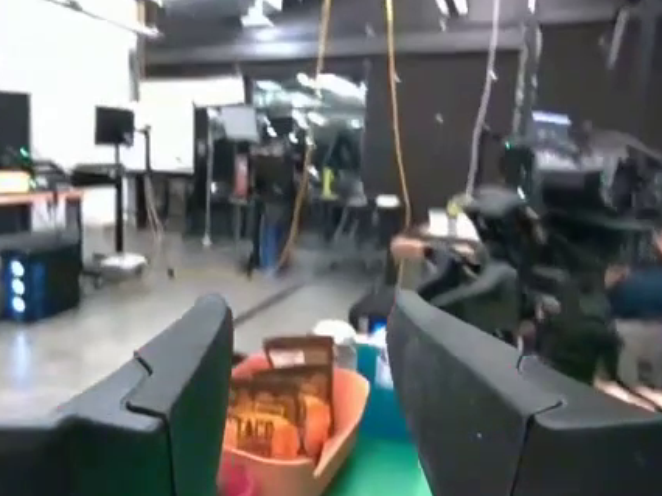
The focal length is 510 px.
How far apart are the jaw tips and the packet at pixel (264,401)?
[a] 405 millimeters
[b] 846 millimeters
a
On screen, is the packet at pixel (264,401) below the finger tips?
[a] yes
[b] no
a
